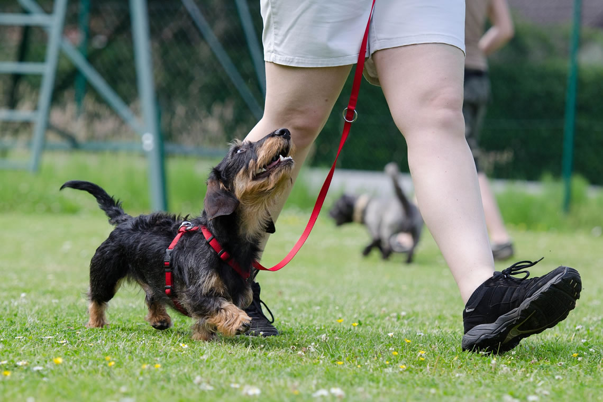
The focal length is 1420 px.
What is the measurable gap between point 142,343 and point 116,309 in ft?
7.64

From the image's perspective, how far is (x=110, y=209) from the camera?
770 centimetres

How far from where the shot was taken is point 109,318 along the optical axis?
773cm

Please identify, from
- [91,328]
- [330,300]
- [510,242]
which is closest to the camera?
[91,328]

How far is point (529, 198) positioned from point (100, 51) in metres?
10.2

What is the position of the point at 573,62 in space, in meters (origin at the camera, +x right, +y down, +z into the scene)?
(4.04, -2.06, 21.17)

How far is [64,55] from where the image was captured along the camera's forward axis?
30750 mm

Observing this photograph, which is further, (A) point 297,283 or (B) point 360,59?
(A) point 297,283

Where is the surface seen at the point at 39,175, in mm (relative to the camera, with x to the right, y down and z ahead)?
(-4117, -395, 22375)

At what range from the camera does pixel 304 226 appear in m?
19.8

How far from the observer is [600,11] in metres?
49.7

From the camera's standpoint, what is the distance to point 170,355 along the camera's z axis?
5.66 metres

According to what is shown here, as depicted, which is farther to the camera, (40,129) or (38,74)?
(38,74)

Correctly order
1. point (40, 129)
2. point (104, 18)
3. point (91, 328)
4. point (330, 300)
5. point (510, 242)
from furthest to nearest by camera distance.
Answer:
1. point (104, 18)
2. point (40, 129)
3. point (510, 242)
4. point (330, 300)
5. point (91, 328)

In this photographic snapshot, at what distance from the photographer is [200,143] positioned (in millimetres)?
27156

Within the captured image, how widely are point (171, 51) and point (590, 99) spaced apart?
8871mm

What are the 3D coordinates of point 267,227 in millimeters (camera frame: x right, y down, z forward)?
(-165, 127, 6898)

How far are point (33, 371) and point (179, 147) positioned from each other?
20.0 meters

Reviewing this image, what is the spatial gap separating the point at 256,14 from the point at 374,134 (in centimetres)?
369

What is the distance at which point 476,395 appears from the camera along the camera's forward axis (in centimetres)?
467

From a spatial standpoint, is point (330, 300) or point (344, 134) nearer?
point (344, 134)

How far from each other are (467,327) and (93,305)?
2118 mm

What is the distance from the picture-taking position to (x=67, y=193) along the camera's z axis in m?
22.2
